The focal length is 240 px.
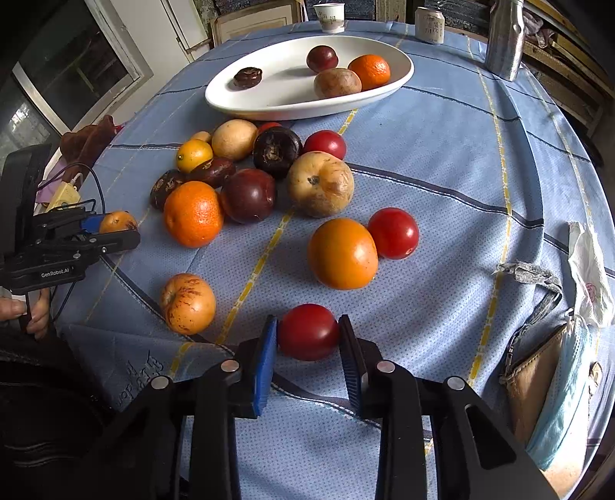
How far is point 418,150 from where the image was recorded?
0.17 meters

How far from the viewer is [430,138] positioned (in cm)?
17.3

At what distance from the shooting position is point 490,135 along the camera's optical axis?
0.539 feet

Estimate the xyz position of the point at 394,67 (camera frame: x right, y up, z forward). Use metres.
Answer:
(0.104, 0.235, 0.200)

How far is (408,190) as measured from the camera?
0.16 m

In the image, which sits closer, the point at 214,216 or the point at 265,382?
the point at 265,382

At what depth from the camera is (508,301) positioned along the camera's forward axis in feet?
0.35

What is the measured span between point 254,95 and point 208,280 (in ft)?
0.77

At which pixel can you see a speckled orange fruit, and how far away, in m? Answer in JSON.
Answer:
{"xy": [187, 303], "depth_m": 0.122}

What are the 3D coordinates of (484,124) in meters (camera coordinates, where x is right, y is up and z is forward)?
(0.192, 0.150, 0.171)

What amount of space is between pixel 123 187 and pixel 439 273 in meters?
0.37

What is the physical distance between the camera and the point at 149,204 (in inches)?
8.16

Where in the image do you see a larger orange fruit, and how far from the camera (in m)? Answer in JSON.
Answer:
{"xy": [341, 253], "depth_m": 0.112}

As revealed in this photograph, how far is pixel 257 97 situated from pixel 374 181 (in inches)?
7.41

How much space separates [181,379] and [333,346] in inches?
3.83

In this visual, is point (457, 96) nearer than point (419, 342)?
No

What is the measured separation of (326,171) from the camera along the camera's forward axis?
0.444 feet

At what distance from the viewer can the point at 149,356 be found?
12.5 cm

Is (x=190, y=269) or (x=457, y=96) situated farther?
(x=457, y=96)
